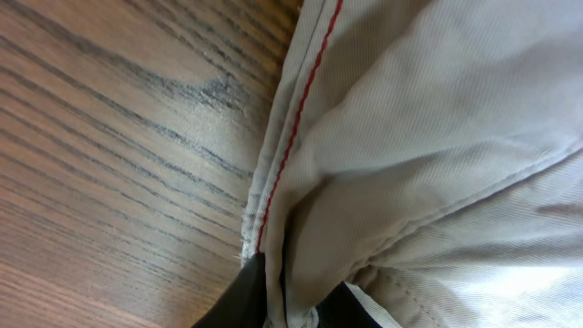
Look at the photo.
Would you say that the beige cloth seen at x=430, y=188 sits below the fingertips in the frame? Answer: no
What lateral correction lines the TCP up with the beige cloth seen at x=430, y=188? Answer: 40 mm right
